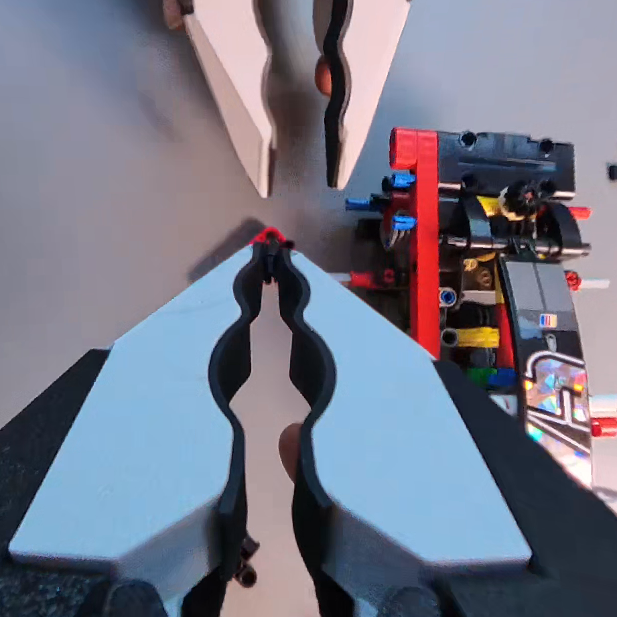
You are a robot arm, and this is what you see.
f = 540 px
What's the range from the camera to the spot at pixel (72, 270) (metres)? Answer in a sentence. The depth is 0.209 m.
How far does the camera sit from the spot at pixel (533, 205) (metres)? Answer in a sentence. That's 0.192 m.
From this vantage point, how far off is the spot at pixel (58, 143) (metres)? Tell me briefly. Approximately 0.212 m.
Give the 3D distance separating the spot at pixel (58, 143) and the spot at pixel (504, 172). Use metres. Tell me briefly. roughly 0.175 m
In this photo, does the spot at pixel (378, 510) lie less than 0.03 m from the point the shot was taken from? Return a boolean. false
